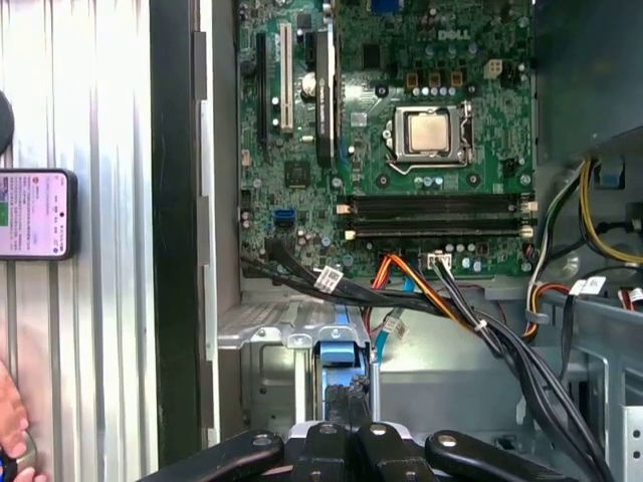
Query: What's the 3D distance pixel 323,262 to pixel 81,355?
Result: Approximately 237 mm.
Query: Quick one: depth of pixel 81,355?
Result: Depth: 357 mm.
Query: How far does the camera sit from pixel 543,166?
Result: That's 342 mm.
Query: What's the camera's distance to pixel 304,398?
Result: That's 197 mm.
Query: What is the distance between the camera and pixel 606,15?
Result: Maybe 253 mm.
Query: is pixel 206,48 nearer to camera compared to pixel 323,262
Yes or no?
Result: yes
